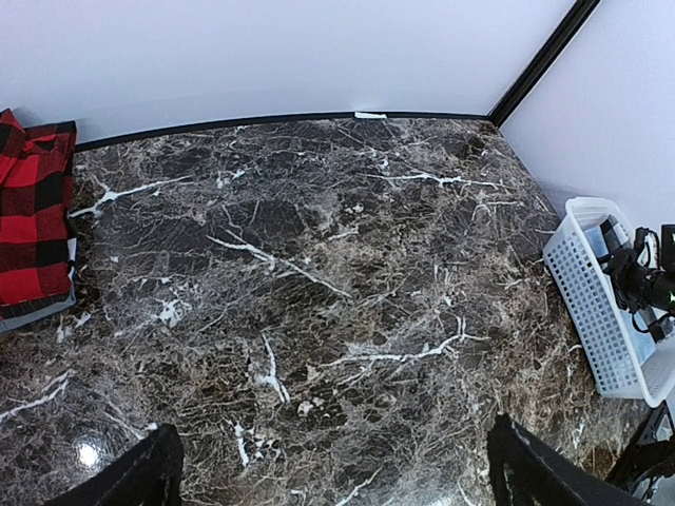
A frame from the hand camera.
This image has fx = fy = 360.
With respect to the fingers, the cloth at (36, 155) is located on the left.
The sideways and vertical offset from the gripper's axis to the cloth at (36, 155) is 12.0 in to the left and 2.6 in up.
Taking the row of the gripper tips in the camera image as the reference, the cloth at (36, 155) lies above it.
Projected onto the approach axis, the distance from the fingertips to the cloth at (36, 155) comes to 9.1 in.
